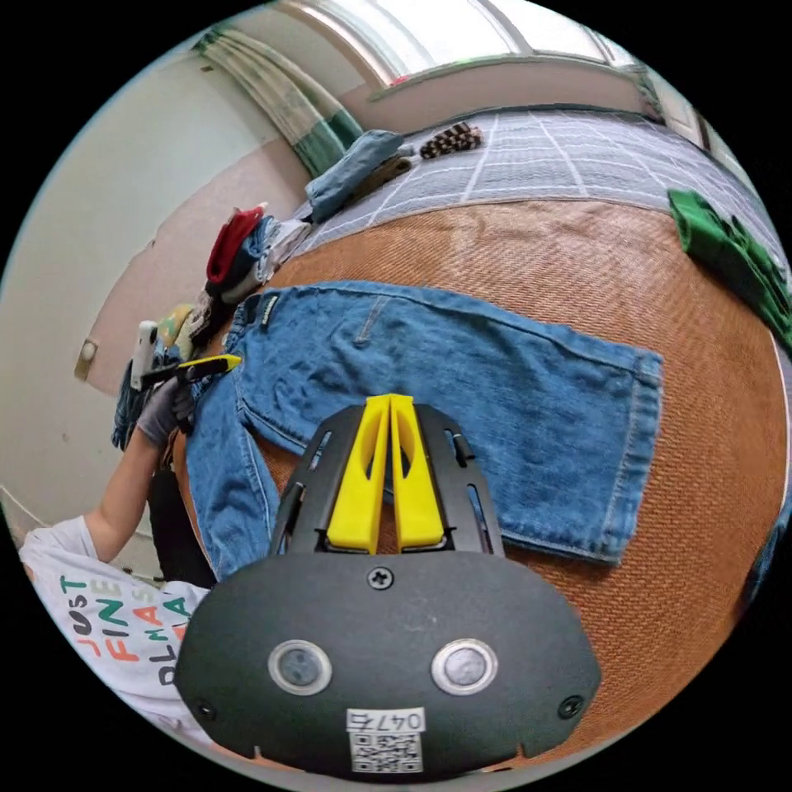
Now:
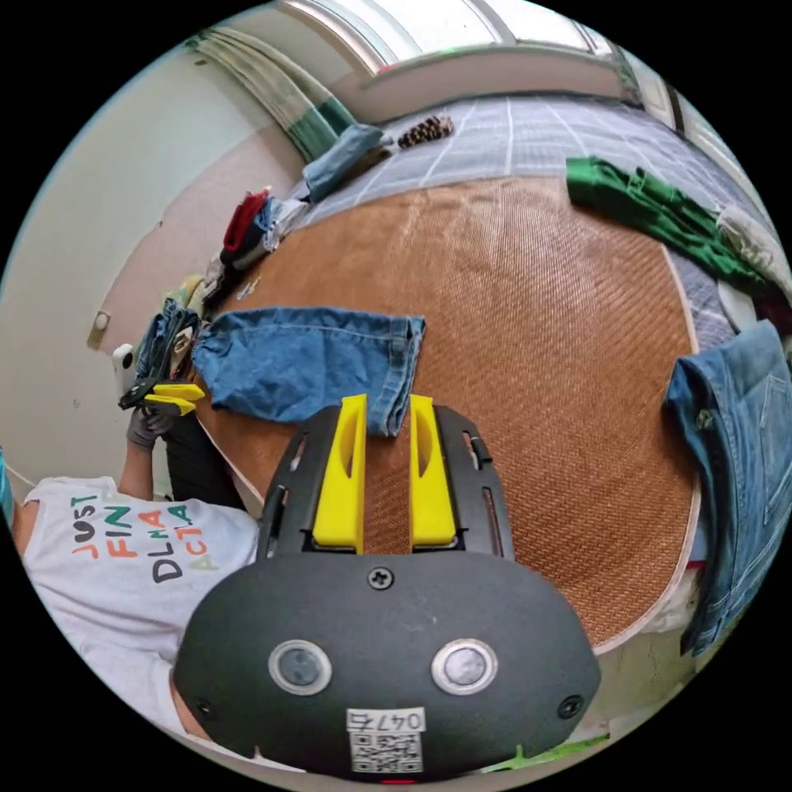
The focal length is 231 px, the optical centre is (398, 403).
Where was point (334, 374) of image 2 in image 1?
hidden
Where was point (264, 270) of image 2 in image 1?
hidden
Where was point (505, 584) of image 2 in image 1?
on the gripper
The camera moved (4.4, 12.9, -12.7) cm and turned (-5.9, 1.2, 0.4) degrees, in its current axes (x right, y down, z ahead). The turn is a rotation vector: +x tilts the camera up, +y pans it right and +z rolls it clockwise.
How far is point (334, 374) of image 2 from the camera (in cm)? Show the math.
Match in image 1: hidden, so can't triangulate
Estimated depth ≈ 29.0 cm
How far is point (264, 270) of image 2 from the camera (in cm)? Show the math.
Match in image 1: hidden, so can't triangulate
Estimated depth ≈ 57.1 cm
